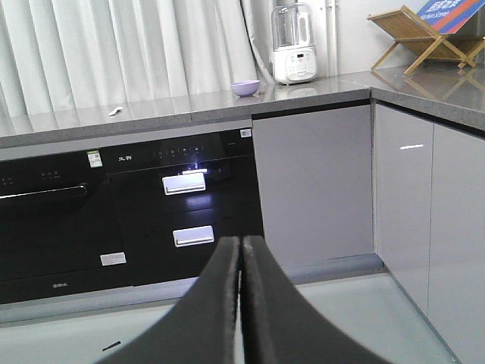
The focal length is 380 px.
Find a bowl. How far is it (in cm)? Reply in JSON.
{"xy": [244, 89], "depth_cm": 160.3}
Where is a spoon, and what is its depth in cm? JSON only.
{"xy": [116, 111], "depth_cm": 167.0}
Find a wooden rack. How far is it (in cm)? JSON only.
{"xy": [420, 39], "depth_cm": 162.3}
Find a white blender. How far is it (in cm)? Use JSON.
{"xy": [295, 45], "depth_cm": 181.8}
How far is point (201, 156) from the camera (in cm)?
148.8
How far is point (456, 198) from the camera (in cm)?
97.6
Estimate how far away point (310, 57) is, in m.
1.802
